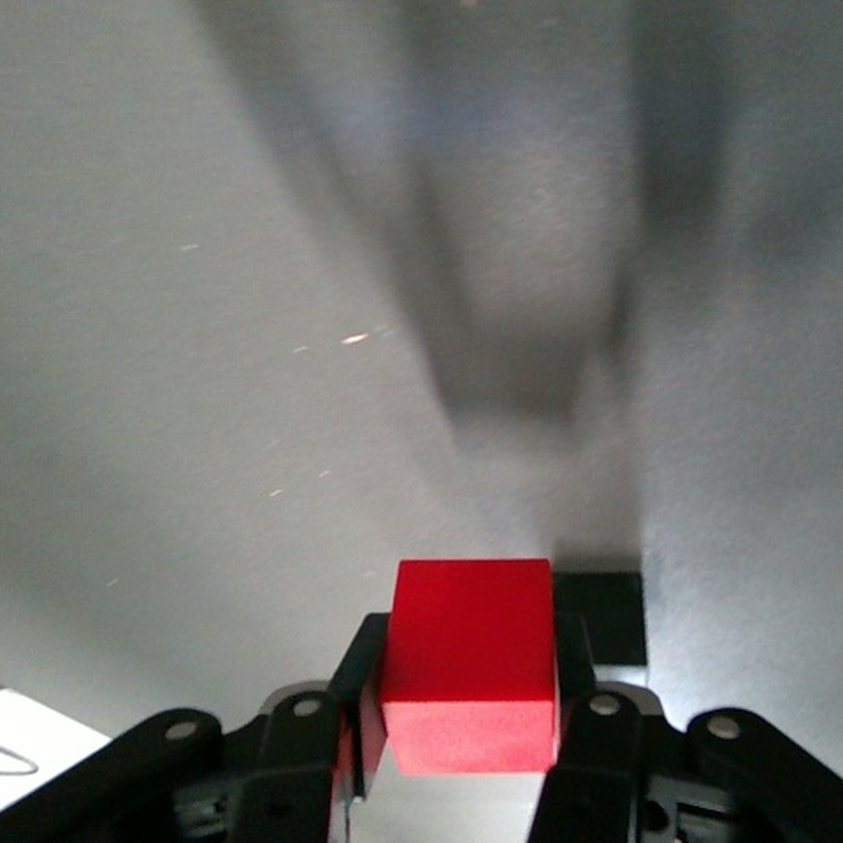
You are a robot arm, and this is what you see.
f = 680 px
please estimate depth for the red cube at (469, 664)
Roughly is fine. Write numbers in words.

fourteen centimetres

Is the red cube at (469, 664) more than 5.1 centimetres wide, edge to edge?

nope

Depth of the black cube at (605, 610) from the viewer? Roughly is fine. Write numbers in words.

twenty-three centimetres

Q: distance between the black cube at (605, 610) and the red cube at (469, 664)? Roughly is fine. Write numbers in words.

ten centimetres

